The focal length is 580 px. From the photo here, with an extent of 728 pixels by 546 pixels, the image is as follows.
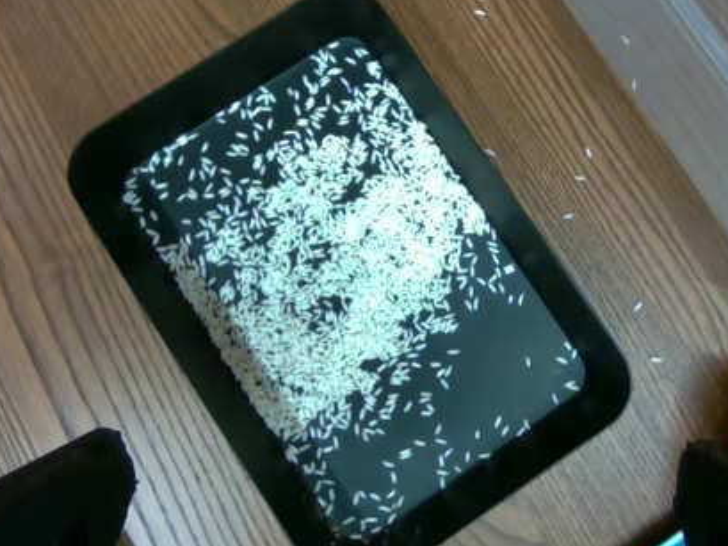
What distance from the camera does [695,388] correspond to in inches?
12.48

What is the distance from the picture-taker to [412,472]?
319 mm

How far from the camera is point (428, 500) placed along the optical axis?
0.318m

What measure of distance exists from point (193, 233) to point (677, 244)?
279 millimetres

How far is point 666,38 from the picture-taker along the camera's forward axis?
0.255 meters

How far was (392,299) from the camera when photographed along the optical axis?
326 mm

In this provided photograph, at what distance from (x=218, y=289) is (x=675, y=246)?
0.865ft

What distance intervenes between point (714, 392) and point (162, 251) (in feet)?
1.062

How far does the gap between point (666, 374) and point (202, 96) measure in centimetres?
30.3

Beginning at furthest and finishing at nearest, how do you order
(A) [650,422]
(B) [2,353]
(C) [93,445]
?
1. (B) [2,353]
2. (A) [650,422]
3. (C) [93,445]

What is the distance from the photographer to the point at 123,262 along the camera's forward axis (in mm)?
315

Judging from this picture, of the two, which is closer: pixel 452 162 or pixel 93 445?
pixel 93 445

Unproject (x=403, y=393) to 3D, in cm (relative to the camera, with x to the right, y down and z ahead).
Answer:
(2.2, 6.7, 32.2)

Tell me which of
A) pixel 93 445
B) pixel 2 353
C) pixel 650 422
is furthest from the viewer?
pixel 2 353

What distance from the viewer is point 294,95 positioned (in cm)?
33.8

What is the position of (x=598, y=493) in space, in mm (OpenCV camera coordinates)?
(131, 123, 316)

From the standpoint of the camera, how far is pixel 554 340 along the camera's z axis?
0.320 meters

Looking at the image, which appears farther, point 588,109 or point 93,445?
point 588,109

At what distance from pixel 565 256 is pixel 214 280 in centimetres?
20.0

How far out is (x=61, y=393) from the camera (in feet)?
1.103

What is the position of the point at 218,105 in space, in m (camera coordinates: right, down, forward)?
(-0.083, -0.096, 0.335)

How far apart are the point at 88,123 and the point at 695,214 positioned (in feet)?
1.178

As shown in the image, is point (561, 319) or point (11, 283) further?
point (11, 283)
